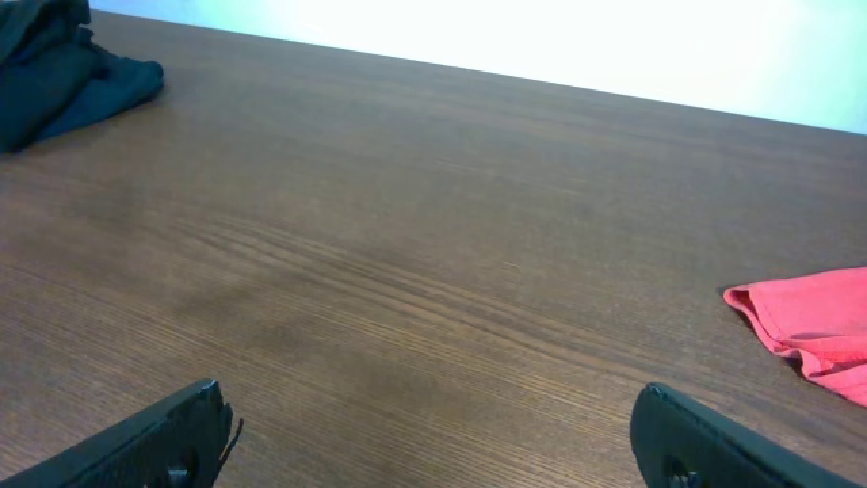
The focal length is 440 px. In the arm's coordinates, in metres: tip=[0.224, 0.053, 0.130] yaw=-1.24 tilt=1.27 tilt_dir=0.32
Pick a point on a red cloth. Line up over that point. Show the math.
Red cloth: pixel (805, 311)
Going straight down, the gripper lands: below the picture
Offset right in the picture: about 0.257 m
Offset up in the picture: about 0.143 m
Picture right, in the arm's axes = (cos(yaw), sin(yaw)) = (cos(-1.24), sin(-1.24)) = (0.325, -0.946)
Picture up, in the arm's axes = (-sin(yaw), cos(yaw)) = (0.946, 0.325)
Move = offset right * picture right + offset up * picture up = 0.257 * (0.325, -0.946) + 0.143 * (0.946, 0.325) = (0.219, -0.197) m
New position = tip + move = (0.224, 0.053) + (0.219, -0.197) = (0.443, -0.144) m
Distance to move = sqrt(0.219^2 + (-0.197)^2) = 0.295 m
Lined up to begin with (within 0.02 m)? 0.295 >= 0.02, so no
